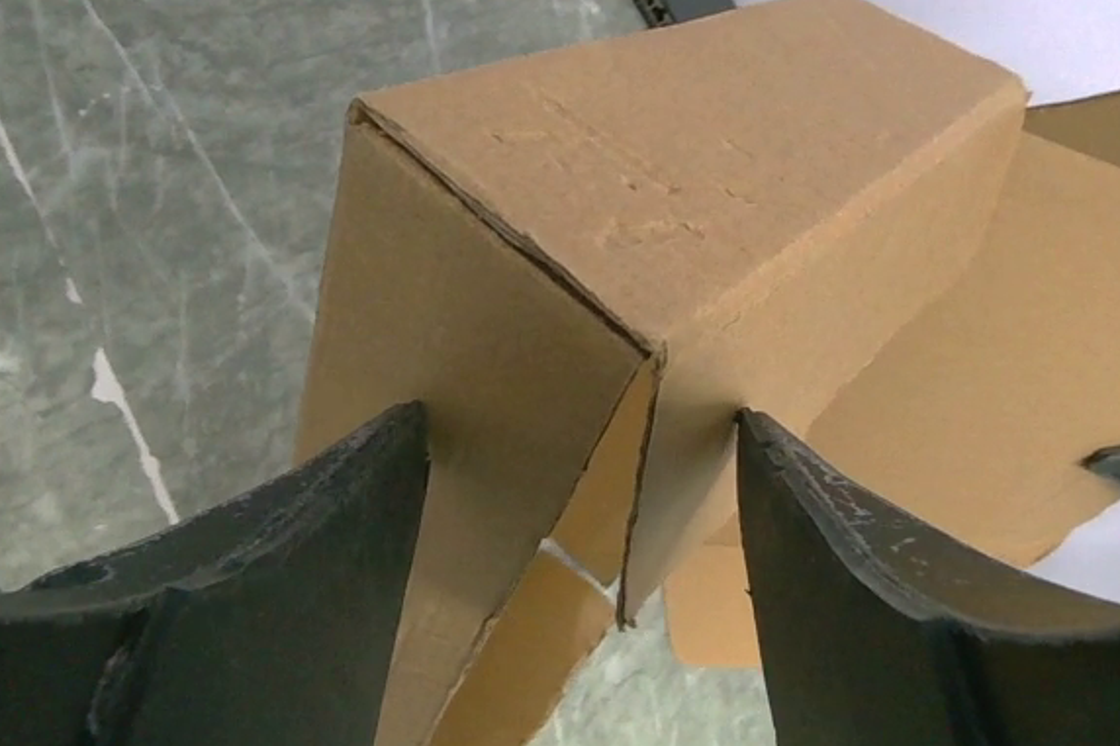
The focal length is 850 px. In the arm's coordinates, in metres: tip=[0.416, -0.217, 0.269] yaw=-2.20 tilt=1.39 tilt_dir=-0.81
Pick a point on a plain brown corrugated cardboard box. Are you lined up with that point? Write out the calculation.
Plain brown corrugated cardboard box: pixel (694, 220)
Spot straight below the gripper: (580, 423)
Offset right in the picture: about -0.005 m, after correcting for the viewing angle (in raw pixels, the point is right of the landing spot)
Offset up in the picture: about 0.027 m
Picture right, in the arm's axes = (cos(yaw), sin(yaw)) = (cos(-2.20), sin(-2.20)) = (-0.589, -0.808)
Picture up, in the arm's axes = (-sin(yaw), cos(yaw)) = (0.808, -0.589)
Move = offset right * picture right + offset up * picture up = -0.005 * (-0.589, -0.808) + 0.027 * (0.808, -0.589) = (0.025, -0.012) m
Target = tip + move = (0.416, -0.217) + (0.025, -0.012) = (0.441, -0.229) m
Distance to move = sqrt(0.025^2 + (-0.012)^2) = 0.028 m
Lined up (within 0.02 m)? 0.028 >= 0.02, so no
